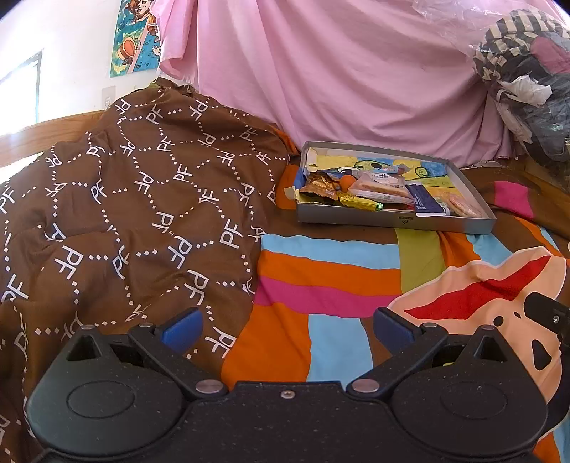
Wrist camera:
Which sits closer to the camera, the point at 71,200 or the point at 318,17, in this frame?
[A] the point at 318,17 [B] the point at 71,200
Answer: [B]
Which sits closer to the camera, the point at 391,186 or the point at 188,269, in this frame?
[A] the point at 391,186 [B] the point at 188,269
Answer: [B]
Which sits closer to the camera, the point at 360,34 or the point at 104,246, in this frame?
[A] the point at 360,34 [B] the point at 104,246
Answer: [B]
camera to the point at 321,26 distance pls
[A] 716 mm [B] 188 mm [C] 458 mm [D] 293 mm
Answer: [C]
Judging from the image, how far is the point at 71,200 from the point at 188,269?
[A] 113 mm [B] 164 mm
Answer: [B]
If you stretched a string from the point at 318,17 straight to the point at 104,246, how long would it be?
[A] 209 mm [B] 436 mm [C] 302 mm [D] 630 mm
Answer: [D]
